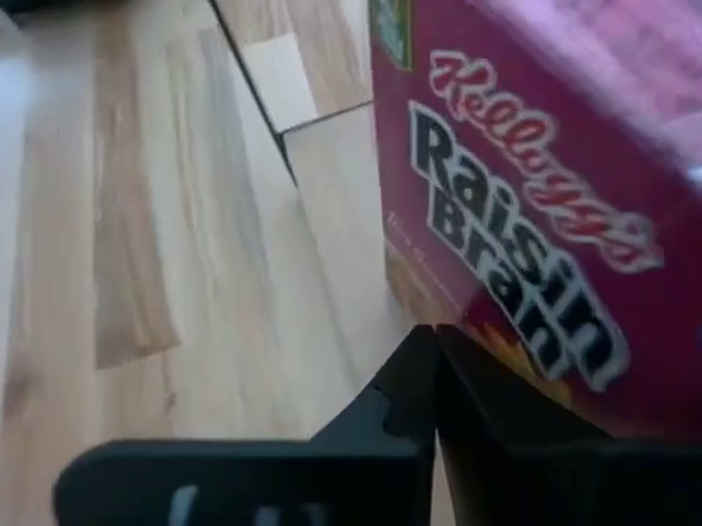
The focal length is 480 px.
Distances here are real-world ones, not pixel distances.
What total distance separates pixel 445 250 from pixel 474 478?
5.0 centimetres

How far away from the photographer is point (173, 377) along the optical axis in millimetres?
213

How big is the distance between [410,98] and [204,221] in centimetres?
18.2

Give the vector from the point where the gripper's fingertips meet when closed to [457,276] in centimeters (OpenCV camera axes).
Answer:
(0.6, -1.6, -0.3)

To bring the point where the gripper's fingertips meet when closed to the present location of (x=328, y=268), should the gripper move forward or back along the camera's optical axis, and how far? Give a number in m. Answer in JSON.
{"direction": "forward", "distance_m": 0.067}

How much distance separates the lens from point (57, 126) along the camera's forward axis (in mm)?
302

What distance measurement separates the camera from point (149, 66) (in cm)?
31.4

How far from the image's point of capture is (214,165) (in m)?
0.265

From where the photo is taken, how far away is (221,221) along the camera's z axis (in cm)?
24.7

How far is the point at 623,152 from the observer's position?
0.051 metres

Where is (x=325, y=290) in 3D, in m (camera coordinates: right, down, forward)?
(-0.011, 0.012, 0.219)

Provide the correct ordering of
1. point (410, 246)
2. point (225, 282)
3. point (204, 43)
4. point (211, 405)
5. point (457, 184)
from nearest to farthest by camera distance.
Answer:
point (457, 184) → point (410, 246) → point (211, 405) → point (225, 282) → point (204, 43)

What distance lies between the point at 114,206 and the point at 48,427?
0.114 meters

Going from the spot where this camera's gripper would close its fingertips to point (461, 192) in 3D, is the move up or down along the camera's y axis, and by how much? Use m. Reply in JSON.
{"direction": "up", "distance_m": 0.032}

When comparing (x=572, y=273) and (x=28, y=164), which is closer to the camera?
(x=572, y=273)

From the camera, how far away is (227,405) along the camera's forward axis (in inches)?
7.97

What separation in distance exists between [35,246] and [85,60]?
0.143m

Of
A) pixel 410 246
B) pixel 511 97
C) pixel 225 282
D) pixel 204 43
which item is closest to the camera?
pixel 511 97

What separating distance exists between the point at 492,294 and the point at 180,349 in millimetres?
167

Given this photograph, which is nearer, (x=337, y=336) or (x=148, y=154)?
(x=337, y=336)

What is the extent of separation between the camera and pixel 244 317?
219 mm

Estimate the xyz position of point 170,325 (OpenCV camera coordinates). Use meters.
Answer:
(-0.083, 0.029, 0.225)

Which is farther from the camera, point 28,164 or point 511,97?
point 28,164

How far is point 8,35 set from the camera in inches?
13.95

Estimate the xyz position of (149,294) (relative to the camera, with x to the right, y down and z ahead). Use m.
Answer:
(-0.097, 0.015, 0.234)

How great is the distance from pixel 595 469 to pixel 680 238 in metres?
0.028

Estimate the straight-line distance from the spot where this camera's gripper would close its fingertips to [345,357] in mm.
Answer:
99
